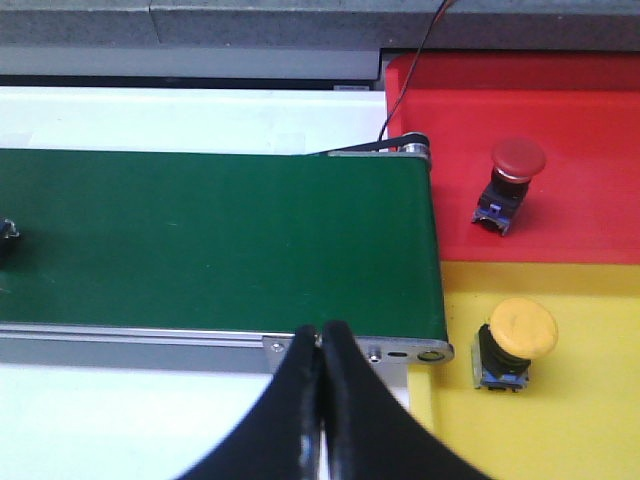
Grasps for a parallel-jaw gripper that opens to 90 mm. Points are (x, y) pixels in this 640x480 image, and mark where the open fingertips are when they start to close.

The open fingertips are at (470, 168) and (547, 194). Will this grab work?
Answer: Yes

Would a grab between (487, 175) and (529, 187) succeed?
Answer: No

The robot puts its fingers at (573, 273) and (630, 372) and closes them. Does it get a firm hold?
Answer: No

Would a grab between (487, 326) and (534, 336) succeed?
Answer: No

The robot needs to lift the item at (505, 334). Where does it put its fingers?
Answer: [[468, 315], [556, 376]]

